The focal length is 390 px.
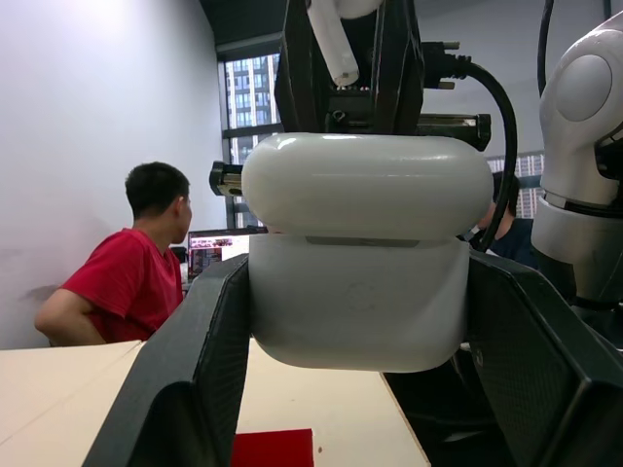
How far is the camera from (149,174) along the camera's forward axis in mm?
1005

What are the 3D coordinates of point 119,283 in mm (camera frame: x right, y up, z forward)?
(-461, -113, 921)

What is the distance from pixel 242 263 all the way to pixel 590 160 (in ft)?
0.858

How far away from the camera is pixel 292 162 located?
0.248 ft

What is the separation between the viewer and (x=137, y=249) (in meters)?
0.947

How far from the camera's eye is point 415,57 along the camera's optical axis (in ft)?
0.395

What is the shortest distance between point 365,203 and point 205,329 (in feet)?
0.123

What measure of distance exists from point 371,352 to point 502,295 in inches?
1.17

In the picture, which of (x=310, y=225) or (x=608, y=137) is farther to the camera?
(x=608, y=137)

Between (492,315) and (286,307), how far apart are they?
0.143 feet

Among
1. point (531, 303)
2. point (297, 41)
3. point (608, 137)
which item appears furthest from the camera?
point (608, 137)

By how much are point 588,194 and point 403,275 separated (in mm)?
245

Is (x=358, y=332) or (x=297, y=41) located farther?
(x=297, y=41)

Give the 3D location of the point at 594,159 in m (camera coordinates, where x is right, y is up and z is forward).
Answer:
(0.186, 0.051, 0.247)

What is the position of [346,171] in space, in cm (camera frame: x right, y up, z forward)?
(0.7, 1.3, 7.5)

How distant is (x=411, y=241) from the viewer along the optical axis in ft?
0.271

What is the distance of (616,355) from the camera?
0.059m

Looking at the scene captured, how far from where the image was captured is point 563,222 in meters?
0.276

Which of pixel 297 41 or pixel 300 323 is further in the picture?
pixel 297 41

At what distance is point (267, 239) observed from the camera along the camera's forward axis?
0.087 metres

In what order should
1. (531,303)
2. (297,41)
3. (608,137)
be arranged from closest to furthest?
(531,303), (297,41), (608,137)

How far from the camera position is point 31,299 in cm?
92.4
